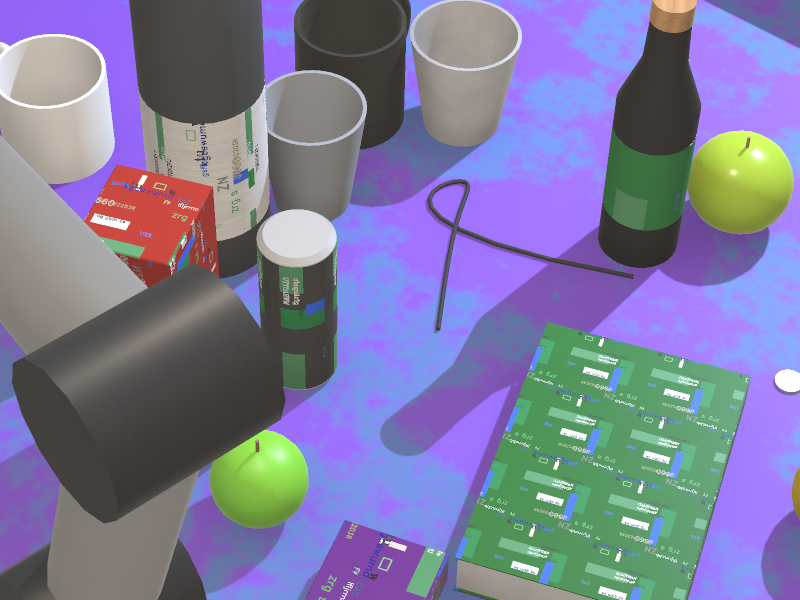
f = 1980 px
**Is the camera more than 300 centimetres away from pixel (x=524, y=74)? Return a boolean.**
False

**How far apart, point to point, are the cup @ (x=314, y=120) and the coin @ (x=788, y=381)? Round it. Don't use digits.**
Forty centimetres.

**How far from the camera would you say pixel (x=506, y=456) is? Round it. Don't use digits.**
One hundred thirty-one centimetres.

